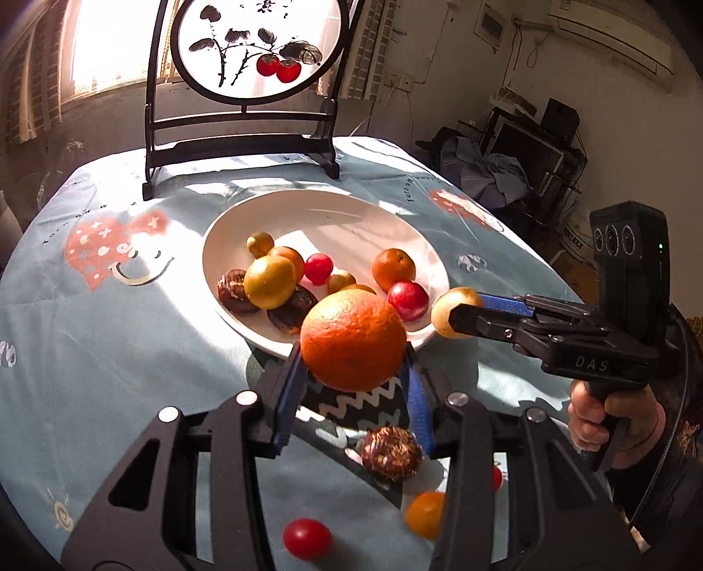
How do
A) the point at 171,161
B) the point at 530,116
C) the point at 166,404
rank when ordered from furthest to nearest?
the point at 530,116, the point at 171,161, the point at 166,404

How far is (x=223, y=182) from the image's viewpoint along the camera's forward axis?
1.242ft

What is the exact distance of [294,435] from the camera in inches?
6.44

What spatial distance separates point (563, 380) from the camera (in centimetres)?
23.9

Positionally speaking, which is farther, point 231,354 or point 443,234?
point 443,234

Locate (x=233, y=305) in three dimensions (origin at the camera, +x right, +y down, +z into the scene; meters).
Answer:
(-0.094, 0.021, 0.200)

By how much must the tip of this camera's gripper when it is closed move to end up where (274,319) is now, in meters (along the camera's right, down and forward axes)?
(-0.060, -0.003, 0.074)

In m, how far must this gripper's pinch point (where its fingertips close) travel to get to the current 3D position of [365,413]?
0.09

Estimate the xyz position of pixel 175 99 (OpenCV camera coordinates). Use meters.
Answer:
(-0.653, -0.663, 0.671)

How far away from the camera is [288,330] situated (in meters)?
0.20

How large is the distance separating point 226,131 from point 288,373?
1.08 meters

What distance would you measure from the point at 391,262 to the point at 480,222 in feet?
1.03

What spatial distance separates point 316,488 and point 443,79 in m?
1.64

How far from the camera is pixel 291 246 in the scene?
0.991ft

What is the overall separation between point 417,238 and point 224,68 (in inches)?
16.67

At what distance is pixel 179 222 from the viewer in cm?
28.7

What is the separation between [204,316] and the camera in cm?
21.2

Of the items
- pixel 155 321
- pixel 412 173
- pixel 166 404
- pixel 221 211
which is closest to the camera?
pixel 166 404

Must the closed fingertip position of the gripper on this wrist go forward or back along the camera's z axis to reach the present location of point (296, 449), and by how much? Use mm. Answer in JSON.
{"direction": "forward", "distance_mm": 26}

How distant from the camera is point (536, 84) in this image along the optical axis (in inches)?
39.92

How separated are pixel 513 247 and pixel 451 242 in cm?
17.7

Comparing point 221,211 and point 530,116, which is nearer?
point 221,211

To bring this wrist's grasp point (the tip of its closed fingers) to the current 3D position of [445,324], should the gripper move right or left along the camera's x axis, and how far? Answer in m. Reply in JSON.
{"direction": "right", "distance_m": 0.062}

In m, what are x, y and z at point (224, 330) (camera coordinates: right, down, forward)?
(-0.108, 0.044, 0.209)

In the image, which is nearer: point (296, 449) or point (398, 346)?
point (398, 346)

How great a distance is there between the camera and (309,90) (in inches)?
32.89

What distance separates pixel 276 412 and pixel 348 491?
0.410 feet
